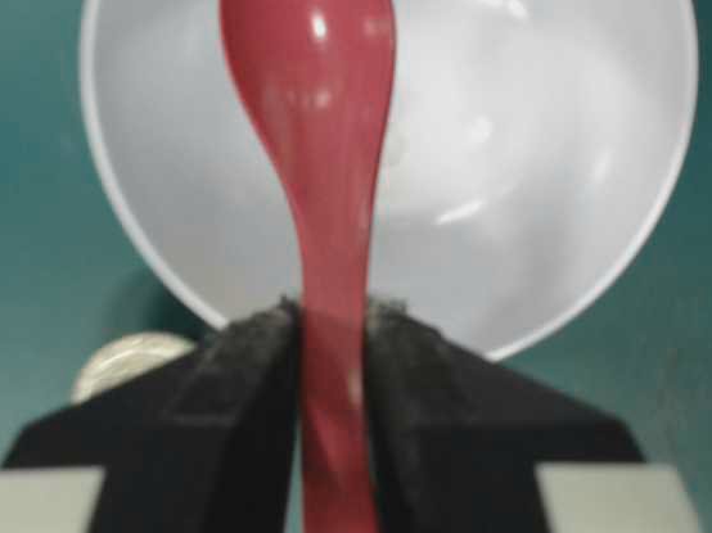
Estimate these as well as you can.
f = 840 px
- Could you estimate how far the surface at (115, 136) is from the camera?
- Roughly 22.2 centimeters.
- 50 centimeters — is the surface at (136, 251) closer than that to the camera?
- Yes.
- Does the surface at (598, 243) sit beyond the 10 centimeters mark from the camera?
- Yes.
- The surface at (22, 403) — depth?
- Roughly 33.1 centimeters.
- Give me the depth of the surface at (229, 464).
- Roughly 8.1 centimeters.
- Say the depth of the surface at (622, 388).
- Roughly 28.3 centimeters.
